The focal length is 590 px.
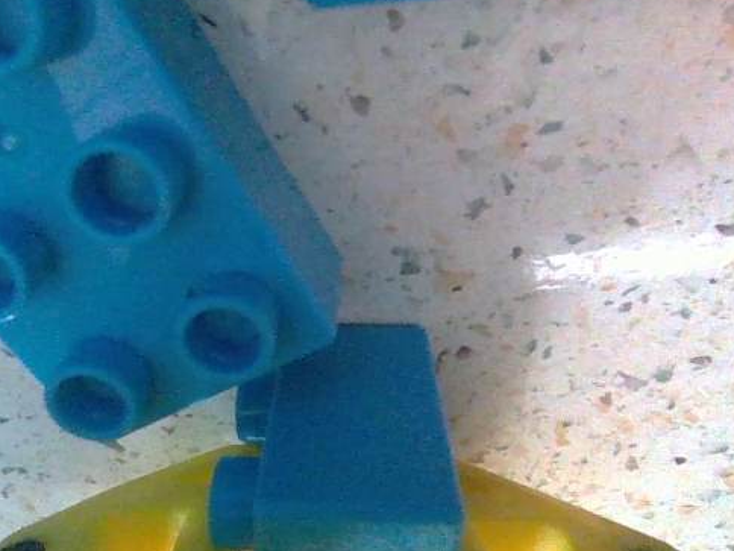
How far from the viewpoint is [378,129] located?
2.70 inches

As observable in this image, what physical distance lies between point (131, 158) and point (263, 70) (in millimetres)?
24

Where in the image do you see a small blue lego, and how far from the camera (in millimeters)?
[354,436], 65 millimeters

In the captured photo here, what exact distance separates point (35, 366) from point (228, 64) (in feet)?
0.128

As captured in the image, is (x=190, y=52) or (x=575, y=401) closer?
(x=190, y=52)

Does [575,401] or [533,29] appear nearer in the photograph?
[533,29]

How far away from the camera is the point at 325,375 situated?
0.073 m

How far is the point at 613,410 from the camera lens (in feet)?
0.288

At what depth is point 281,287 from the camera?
0.056 meters

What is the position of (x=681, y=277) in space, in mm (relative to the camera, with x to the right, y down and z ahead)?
(40, 0, 78)

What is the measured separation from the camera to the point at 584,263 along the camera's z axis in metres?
0.077

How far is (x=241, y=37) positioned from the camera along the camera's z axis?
0.208ft

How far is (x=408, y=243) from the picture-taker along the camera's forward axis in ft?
0.247

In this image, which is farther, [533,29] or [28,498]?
[28,498]

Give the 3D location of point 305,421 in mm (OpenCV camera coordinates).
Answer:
(-7, 16, 66)

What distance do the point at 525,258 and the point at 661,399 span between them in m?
0.032

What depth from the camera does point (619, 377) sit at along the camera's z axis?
0.085 meters
